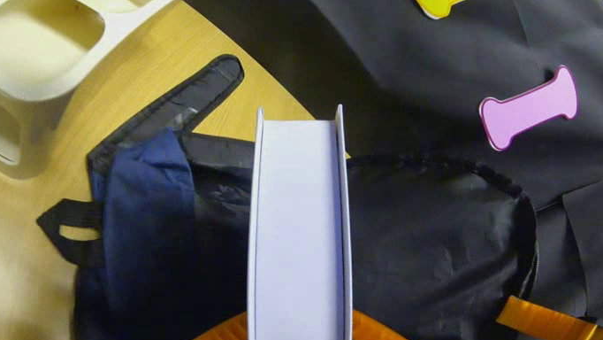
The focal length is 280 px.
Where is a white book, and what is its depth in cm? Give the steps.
Pixel: (301, 304)
Endpoints: (248, 281), (350, 281)
Apparent span = 350 − 248 = 102 px
Actual span ≈ 4.0 cm
Depth = focal length × actual span / apparent span = 280 × 4.0 / 102 = 11.0 cm
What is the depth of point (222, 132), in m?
0.38
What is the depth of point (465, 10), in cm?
34.8
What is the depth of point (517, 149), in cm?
56.2
